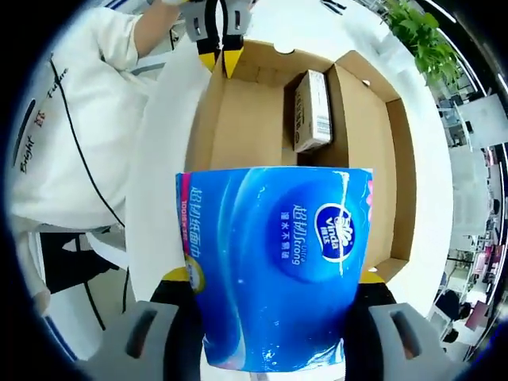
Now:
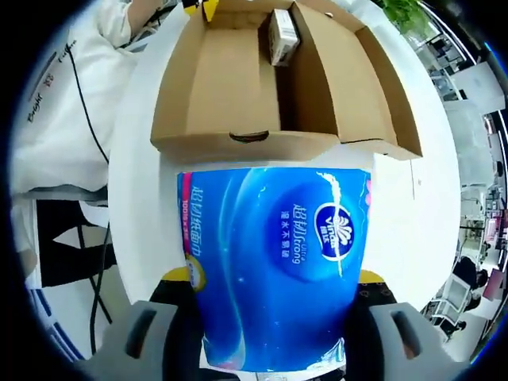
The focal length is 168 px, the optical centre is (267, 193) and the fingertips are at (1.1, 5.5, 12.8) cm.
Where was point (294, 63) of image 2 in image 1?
[318, 153]
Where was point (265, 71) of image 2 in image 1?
[288, 154]
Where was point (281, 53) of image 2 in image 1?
[308, 146]
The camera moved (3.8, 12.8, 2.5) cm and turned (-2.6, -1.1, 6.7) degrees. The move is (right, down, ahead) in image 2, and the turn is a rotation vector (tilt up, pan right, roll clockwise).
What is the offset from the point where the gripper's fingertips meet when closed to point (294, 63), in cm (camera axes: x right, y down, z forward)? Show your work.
In image 1: (318, 153)
Lens distortion: too large to triangulate
Estimated depth ≈ 18.9 cm
Right of the camera ≈ 3.9 cm
Down from the camera ≈ -19.1 cm
Offset = (right, down, depth) - fingertips = (3.9, -19.1, 18.9) - (1.1, 5.5, 12.8) = (2.8, -24.6, 6.1) cm
Between the fingers? no
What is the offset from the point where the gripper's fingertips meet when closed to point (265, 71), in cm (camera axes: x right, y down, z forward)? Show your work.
In image 1: (288, 154)
Lens distortion: too large to triangulate
Estimated depth ≈ 21.2 cm
Right of the camera ≈ -0.3 cm
Down from the camera ≈ -19.2 cm
Offset = (right, down, depth) - fingertips = (-0.3, -19.2, 21.2) - (1.1, 5.5, 12.8) = (-1.4, -24.7, 8.4) cm
Between the fingers? no
